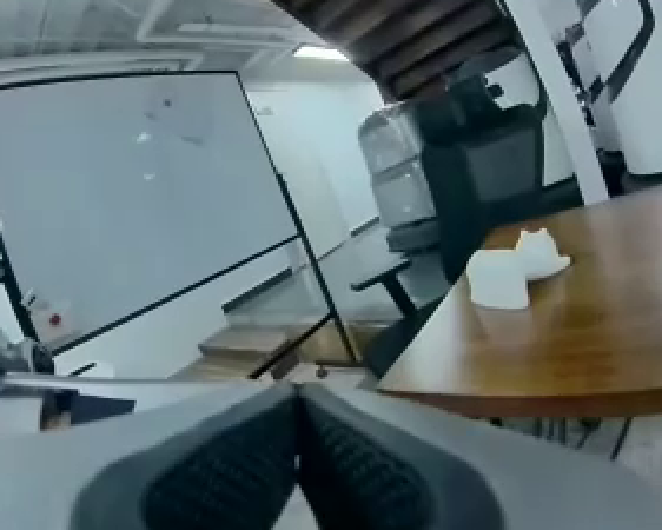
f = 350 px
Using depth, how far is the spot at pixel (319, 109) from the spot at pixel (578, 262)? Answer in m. 4.47 m
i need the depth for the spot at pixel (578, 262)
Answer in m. 0.51 m
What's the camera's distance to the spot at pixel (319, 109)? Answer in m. 4.43 m
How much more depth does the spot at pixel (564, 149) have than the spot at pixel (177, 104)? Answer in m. 0.53 m
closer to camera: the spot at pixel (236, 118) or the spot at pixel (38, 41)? the spot at pixel (236, 118)
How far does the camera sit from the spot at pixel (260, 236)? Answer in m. 1.52 m
